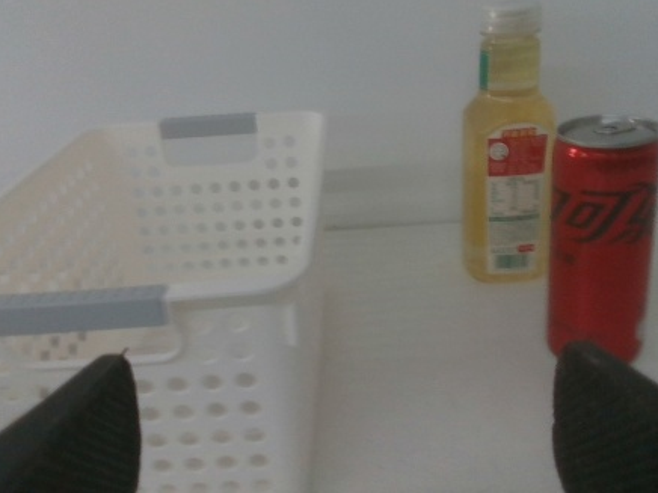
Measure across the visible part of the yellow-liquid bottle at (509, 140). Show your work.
Actual span ≈ 20.5 cm
Edge pixels: (509, 2), (509, 281)
Span in pixels = 281 − 2 = 279 px
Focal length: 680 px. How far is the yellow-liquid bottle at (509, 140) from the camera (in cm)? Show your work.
Depth = focal length × actual span / span in pixels = 680 × 20.5 / 279 = 50.0 cm
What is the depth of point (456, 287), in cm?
54.6
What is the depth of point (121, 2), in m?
0.566
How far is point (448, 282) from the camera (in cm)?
55.4
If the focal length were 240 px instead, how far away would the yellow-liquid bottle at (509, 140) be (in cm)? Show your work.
Depth = focal length × actual span / span in pixels = 240 × 20.5 / 279 = 17.6 cm
